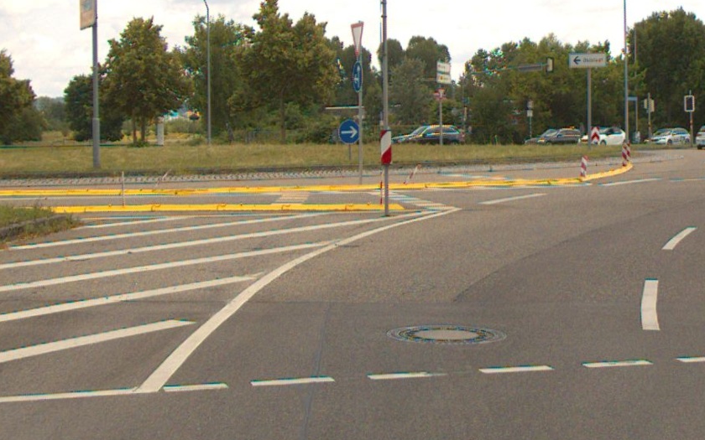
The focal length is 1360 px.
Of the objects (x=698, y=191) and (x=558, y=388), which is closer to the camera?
(x=558, y=388)

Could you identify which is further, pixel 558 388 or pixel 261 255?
pixel 261 255

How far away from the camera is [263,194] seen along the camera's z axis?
25.2 m

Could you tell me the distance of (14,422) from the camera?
7029 millimetres

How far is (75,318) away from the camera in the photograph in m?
10.5

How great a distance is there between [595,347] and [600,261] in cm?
534

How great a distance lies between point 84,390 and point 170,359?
0.80 meters

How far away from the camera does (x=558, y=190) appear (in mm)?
25976

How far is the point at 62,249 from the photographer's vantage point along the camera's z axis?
1551 cm

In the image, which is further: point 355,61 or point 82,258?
point 355,61

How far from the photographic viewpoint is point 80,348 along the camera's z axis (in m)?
9.10

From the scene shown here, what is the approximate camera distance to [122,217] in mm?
20010

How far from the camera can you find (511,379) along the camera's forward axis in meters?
8.03

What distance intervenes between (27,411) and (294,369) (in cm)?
168

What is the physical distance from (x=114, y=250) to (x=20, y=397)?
7.96 metres

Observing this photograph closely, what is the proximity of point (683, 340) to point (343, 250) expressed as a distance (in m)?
6.64

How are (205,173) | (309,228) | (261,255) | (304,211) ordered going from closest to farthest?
(261,255)
(309,228)
(304,211)
(205,173)

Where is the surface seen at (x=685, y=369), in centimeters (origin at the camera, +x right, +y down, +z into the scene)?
(205, 89, 832)

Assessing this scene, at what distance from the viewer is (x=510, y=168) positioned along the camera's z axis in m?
33.9

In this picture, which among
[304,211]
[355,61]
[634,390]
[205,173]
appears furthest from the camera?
[205,173]

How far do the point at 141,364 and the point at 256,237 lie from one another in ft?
28.8

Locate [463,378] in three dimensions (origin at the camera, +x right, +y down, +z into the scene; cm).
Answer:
(65, 87, 792)

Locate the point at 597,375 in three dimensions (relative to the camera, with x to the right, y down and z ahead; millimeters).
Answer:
(1441, 880, 7981)
